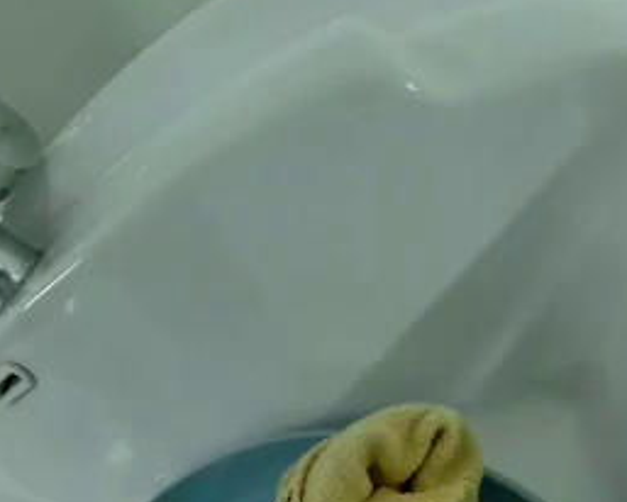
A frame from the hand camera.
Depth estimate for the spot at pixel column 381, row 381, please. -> about 12.2 centimeters
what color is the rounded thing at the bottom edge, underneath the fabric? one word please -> blue
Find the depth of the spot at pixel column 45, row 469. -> about 19.4 centimeters
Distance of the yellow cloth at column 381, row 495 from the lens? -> about 7.9 centimeters
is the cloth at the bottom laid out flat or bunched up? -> bunched up
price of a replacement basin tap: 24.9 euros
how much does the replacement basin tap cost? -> 24.9 euros
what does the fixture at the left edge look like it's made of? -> it looks like shiny chrome-finished metal.
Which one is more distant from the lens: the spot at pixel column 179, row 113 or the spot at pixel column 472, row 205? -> the spot at pixel column 179, row 113
